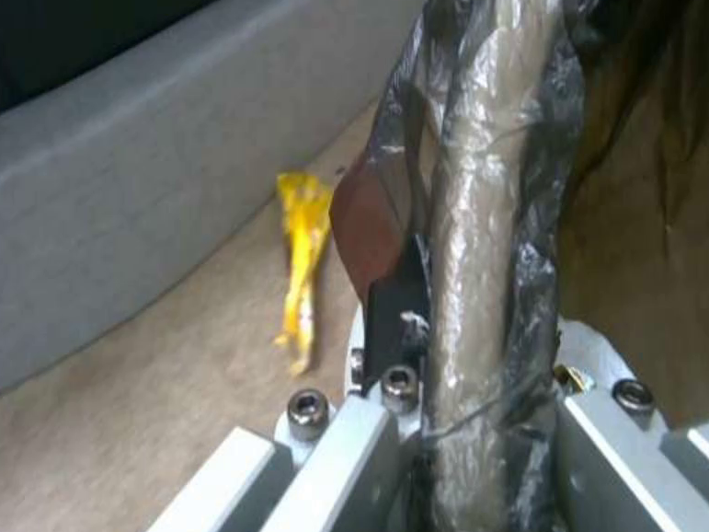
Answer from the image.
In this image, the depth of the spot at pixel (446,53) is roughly 12.0 cm.
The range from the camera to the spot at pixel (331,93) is 53.5 cm.
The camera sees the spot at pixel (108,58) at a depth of 36.4 cm.
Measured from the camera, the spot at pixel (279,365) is 44.7 cm away.
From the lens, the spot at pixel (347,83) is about 54.9 cm away.
